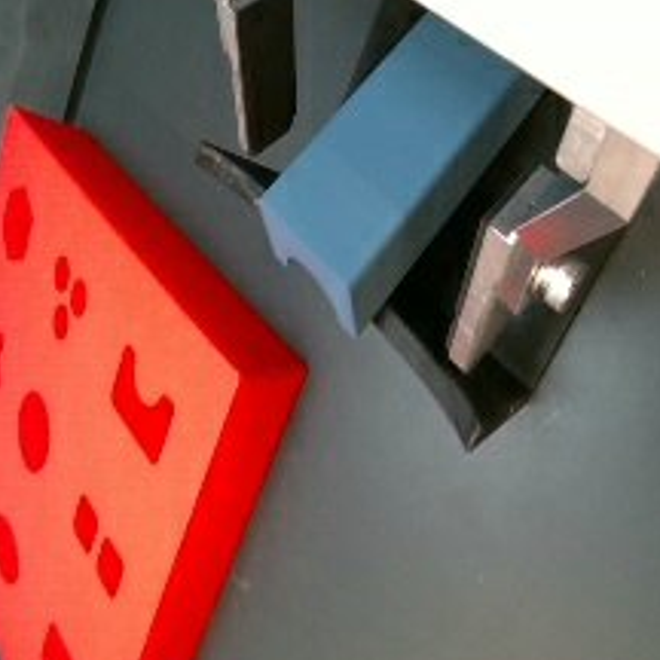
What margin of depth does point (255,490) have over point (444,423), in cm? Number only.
4.7

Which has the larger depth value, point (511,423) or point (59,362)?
point (59,362)

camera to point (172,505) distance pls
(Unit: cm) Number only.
21.4

